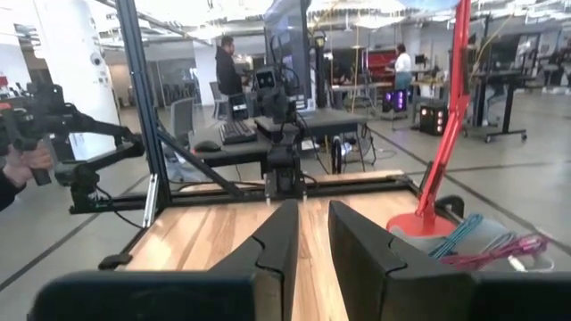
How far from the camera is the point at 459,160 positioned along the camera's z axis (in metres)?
3.725

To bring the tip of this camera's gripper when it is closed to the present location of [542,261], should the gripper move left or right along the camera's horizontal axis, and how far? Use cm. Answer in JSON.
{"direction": "right", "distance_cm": 35.5}

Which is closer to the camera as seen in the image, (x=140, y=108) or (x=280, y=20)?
(x=140, y=108)

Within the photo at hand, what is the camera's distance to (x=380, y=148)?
4.223 meters

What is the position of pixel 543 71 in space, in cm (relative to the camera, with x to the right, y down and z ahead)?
(419.0, -148.7, 472.2)

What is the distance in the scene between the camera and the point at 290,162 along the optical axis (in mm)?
825

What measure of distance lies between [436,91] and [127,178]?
5.040m

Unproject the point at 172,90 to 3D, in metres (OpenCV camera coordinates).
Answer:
(-1.786, -1.148, 4.597)

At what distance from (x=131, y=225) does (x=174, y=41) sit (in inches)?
171.62

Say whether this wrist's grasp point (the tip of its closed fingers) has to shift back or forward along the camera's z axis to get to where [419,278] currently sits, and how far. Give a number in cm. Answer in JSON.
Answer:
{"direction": "back", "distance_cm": 6.0}

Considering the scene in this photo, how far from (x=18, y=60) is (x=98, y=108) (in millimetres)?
1316

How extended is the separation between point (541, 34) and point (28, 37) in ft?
24.119

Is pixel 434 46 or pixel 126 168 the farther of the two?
pixel 434 46

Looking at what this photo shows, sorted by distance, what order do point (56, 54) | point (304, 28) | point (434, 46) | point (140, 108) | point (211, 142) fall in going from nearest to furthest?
point (140, 108) → point (304, 28) → point (211, 142) → point (56, 54) → point (434, 46)

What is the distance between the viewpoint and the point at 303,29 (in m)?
1.028

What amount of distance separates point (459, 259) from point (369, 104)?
206.44 inches

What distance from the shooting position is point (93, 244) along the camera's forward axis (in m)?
2.155

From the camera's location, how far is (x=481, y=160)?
3.664 meters

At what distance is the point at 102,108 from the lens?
351.8 centimetres

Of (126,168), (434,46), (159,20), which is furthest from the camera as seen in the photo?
(434,46)

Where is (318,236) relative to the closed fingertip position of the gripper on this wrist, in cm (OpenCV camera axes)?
(6.3, 14.6, 54.4)

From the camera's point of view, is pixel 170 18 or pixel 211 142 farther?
pixel 170 18

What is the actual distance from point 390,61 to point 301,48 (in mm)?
4725

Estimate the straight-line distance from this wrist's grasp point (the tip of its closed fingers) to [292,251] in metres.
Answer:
0.034

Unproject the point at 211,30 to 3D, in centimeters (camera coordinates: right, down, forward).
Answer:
(-114.3, -205.0, 450.2)

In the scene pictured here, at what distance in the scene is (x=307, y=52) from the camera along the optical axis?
1.045 metres

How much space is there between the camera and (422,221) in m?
0.622
